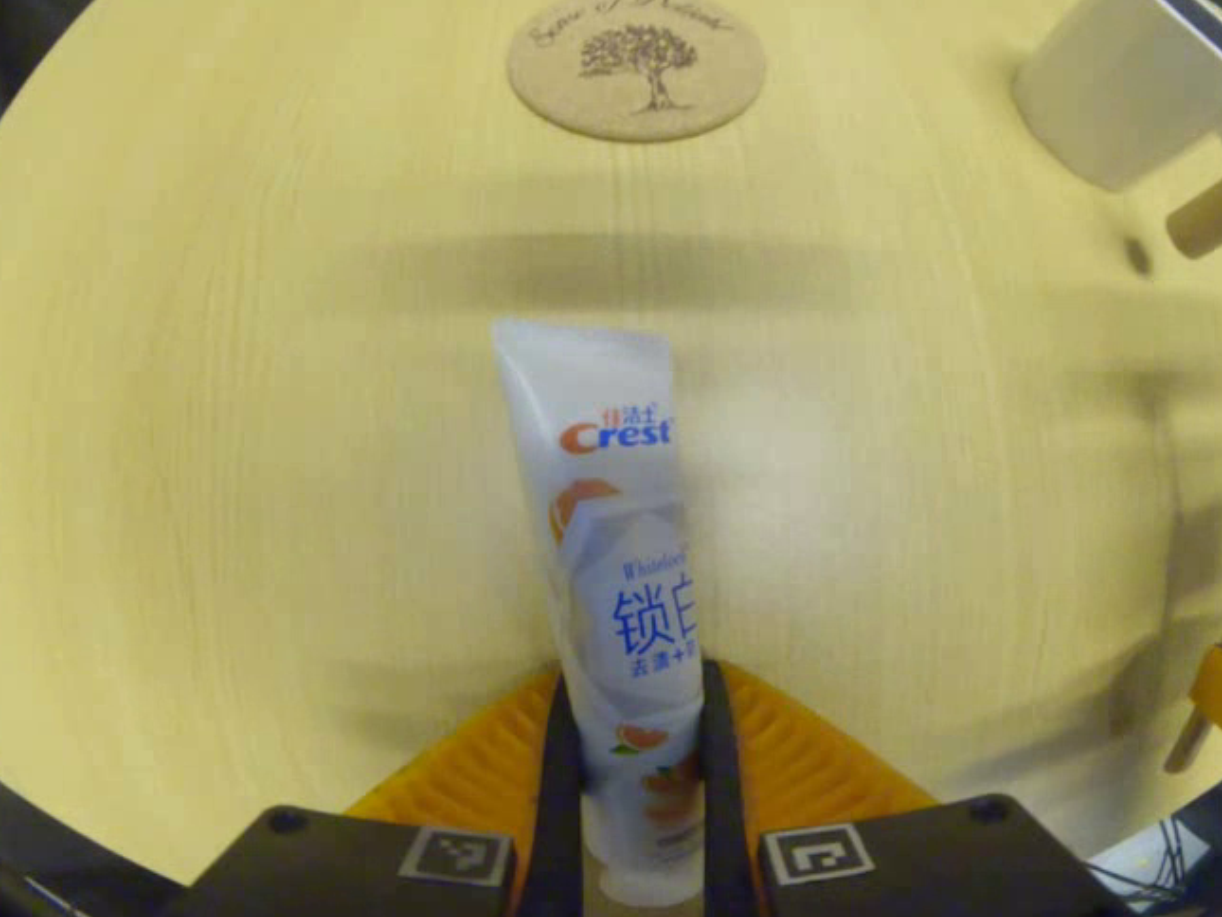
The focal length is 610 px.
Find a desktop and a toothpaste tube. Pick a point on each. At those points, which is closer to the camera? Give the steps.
Desktop: at (224, 463), depth ~ 14.8 cm
Toothpaste tube: at (609, 539), depth ~ 10.4 cm
Depths: 10.4 < 14.8
Closer to the camera: toothpaste tube
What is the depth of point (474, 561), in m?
0.148
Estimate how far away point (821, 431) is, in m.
0.161
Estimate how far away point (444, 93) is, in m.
0.179
